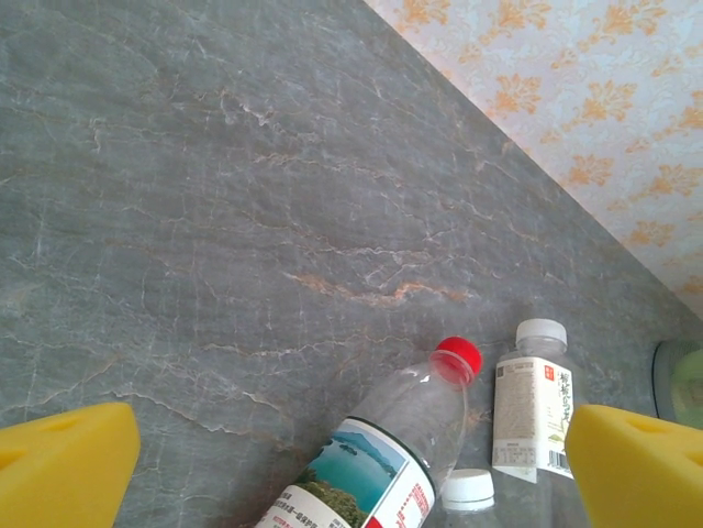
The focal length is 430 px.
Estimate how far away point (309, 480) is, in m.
0.21
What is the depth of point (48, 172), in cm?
21.9
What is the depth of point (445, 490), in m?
0.26
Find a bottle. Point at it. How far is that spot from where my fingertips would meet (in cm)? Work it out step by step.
Where the fingertips would meet: at (351, 425), depth ≈ 9.4 cm
Bottle: at (377, 475), depth ≈ 20.7 cm
Forward = object depth - fingertip depth = 20.7 - 9.4 = 11.3 cm
Right of the fingertips ≈ 1.4 cm
Down from the fingertips ≈ 6.7 cm
Distance = √(forward² + right² + down²) = √(11.3² + 1.4² + 6.7²) = 13.2 cm
